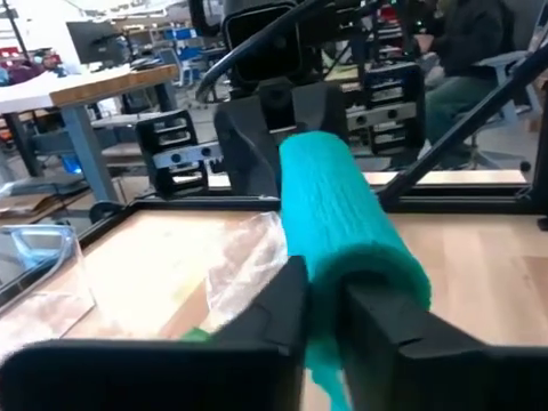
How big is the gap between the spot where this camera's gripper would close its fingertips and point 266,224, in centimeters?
49.7

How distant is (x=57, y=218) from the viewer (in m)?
1.892

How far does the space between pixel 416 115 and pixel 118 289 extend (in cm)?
46.3

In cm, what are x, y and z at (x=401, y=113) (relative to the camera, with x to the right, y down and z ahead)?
(8.1, -5.8, 23.3)

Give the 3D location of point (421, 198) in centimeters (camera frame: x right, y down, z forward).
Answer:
(23.7, -1.2, 58.9)

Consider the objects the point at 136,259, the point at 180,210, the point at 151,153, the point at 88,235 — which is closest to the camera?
the point at 151,153

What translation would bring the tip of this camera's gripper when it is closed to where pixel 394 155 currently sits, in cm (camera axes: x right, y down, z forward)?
(6.8, -5.3, 13.5)

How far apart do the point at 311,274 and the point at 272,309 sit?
0.073 feet

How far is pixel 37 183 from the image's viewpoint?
7.227 ft

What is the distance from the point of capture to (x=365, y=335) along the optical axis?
0.070m

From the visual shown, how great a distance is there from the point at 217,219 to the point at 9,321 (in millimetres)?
339

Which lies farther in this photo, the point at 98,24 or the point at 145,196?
the point at 98,24

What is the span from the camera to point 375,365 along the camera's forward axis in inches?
2.57

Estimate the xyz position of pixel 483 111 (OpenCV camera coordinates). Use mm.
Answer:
(284, -128, 495)

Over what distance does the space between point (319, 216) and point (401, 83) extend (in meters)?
0.157

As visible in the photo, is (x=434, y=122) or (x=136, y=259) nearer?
(x=136, y=259)

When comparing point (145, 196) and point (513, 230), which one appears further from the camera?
point (145, 196)

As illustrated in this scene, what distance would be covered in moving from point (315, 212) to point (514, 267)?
0.435 metres

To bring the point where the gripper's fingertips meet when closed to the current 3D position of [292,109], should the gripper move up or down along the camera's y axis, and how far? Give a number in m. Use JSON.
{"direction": "up", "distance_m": 0.078}

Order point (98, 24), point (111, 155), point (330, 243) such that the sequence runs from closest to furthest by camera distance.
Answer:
1. point (330, 243)
2. point (111, 155)
3. point (98, 24)

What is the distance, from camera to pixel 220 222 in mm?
672

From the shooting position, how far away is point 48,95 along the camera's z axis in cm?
125.3

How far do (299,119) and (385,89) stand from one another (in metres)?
0.059

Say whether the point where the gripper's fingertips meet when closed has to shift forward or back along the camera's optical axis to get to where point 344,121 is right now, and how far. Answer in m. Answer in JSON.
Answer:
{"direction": "forward", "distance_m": 0.115}

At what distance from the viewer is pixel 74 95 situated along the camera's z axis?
1.324m

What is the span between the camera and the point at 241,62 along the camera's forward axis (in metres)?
0.235

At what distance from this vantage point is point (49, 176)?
2328 mm
